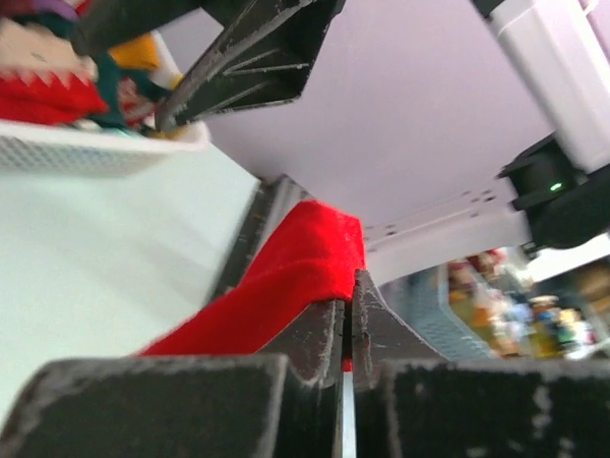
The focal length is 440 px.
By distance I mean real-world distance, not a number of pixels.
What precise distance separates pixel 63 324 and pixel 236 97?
298mm

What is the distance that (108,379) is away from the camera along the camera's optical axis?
0.035 m

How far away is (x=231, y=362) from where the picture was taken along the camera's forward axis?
0.116 ft

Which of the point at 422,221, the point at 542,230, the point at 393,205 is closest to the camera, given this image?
the point at 542,230

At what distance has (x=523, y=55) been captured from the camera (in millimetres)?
292

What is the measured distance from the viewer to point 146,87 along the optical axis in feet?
1.788

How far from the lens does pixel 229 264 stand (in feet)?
1.919

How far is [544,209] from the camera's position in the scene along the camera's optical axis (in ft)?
1.212

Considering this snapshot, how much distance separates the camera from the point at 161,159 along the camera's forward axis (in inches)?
20.38

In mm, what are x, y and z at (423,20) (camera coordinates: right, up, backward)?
(169, 296, -601)

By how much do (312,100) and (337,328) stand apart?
2.132 ft

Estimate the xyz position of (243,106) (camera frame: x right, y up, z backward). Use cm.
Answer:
(-3.1, 6.2, -22.6)

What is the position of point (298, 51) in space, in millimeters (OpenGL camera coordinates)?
(-3, 91, -225)

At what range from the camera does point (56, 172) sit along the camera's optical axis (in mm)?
477

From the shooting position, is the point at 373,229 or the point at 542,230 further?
the point at 373,229

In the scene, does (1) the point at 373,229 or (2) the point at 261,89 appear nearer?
(2) the point at 261,89

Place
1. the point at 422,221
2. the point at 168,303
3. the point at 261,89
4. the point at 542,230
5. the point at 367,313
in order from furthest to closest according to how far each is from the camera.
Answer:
the point at 168,303, the point at 422,221, the point at 542,230, the point at 261,89, the point at 367,313

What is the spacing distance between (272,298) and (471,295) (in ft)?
2.527

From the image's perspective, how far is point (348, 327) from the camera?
10.1cm

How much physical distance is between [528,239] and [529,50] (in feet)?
0.594

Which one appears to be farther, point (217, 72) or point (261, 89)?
point (261, 89)

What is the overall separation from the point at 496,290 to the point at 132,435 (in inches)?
37.46

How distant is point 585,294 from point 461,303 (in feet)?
10.880
